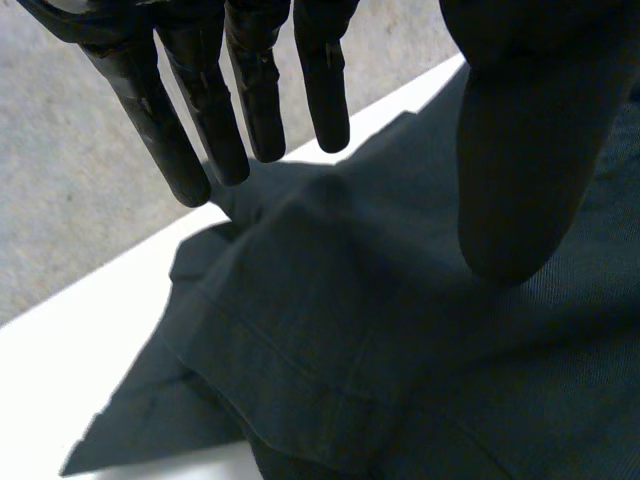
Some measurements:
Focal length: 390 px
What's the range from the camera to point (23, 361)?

14.8 in

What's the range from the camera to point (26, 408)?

11.8 in

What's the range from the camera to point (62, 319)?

17.0 in

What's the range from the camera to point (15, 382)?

13.6 in

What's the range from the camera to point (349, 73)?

28.0 in

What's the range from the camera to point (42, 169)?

19.5 in

